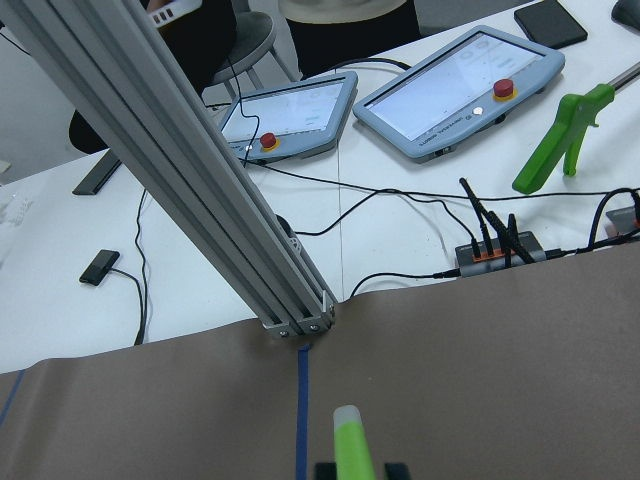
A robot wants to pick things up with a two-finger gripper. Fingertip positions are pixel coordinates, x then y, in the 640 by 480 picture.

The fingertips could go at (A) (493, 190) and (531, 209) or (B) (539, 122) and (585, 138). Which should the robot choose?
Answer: B

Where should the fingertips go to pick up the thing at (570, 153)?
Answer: [[546, 117], [588, 131]]

